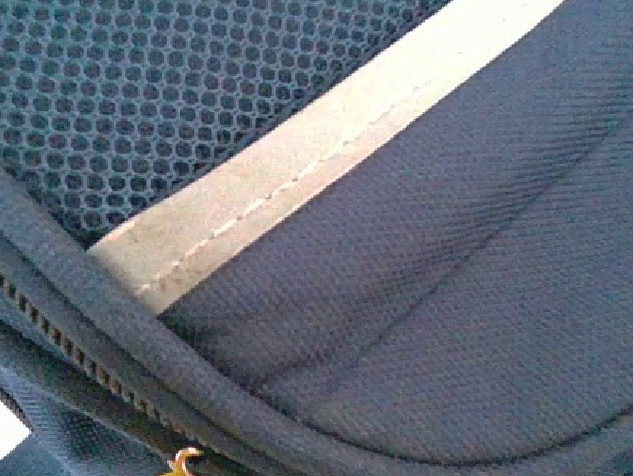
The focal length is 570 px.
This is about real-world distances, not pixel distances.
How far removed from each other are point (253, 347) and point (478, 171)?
4.1 cm

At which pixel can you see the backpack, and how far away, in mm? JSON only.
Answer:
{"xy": [521, 261], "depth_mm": 84}

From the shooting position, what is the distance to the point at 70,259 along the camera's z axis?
0.215 ft

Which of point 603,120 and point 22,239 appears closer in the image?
point 22,239

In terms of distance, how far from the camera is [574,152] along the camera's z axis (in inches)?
3.43

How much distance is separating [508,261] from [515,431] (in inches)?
0.96

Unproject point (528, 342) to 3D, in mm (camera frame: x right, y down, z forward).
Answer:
(31, 15, 80)

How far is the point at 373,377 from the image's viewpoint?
0.249 ft

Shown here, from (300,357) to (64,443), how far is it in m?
0.045

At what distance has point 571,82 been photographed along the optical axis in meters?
0.088

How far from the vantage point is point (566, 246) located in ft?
0.278

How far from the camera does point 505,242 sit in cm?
8.4

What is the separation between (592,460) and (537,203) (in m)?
0.038

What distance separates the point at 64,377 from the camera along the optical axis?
0.241 ft

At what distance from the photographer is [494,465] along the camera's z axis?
0.241 ft

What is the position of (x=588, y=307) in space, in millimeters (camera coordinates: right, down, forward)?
(41, 10, 83)
